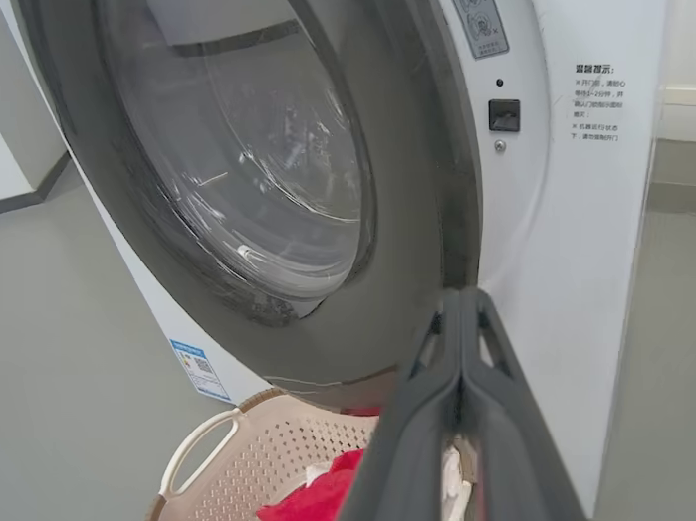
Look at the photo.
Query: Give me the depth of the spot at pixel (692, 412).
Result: 613 mm
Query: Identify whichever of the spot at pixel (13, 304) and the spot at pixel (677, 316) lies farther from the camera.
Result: the spot at pixel (13, 304)
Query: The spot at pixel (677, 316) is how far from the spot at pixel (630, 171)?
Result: 645 mm
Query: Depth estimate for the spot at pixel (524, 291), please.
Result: 385 mm
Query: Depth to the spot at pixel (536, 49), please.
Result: 296 mm
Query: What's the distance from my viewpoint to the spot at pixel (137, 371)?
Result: 973 mm
